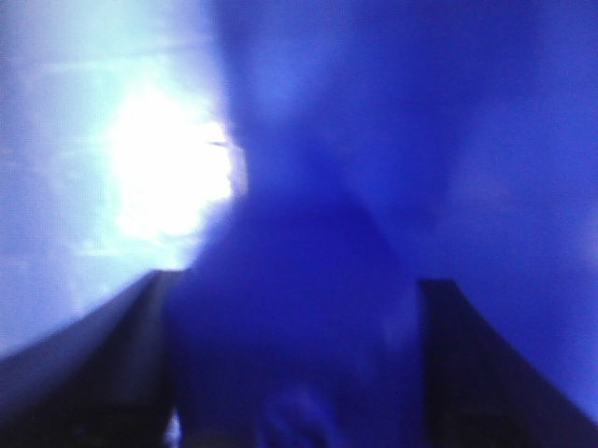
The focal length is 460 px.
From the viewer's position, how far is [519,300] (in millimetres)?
143

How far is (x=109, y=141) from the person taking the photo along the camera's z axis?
0.473ft

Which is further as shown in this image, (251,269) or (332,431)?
(251,269)

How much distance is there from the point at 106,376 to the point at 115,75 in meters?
0.097

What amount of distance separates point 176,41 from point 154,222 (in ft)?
0.184

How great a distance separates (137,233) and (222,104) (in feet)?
0.165

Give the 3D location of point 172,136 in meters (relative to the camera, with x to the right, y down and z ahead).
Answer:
(-0.035, -0.021, 0.142)

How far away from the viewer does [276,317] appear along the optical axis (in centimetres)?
8.1

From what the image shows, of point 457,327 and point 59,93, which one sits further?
point 59,93

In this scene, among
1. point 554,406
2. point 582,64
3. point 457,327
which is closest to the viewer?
point 554,406

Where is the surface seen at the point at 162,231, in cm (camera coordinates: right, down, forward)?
(-4.0, 0.9, 14.8)

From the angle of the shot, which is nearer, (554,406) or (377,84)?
(554,406)

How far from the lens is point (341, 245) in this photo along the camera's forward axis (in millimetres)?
113

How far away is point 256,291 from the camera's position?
0.090 meters

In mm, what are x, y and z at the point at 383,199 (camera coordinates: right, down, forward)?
(29, -1, 140)

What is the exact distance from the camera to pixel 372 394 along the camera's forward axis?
0.259ft

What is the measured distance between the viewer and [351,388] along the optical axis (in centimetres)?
7.9

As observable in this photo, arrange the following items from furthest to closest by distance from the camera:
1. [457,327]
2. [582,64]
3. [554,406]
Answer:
[582,64] → [457,327] → [554,406]

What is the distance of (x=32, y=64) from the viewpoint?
13.8 centimetres

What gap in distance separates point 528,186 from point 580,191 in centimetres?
1.5

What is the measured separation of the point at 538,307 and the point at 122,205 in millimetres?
134

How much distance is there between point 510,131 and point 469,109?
0.013 meters

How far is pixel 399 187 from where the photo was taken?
0.139 meters
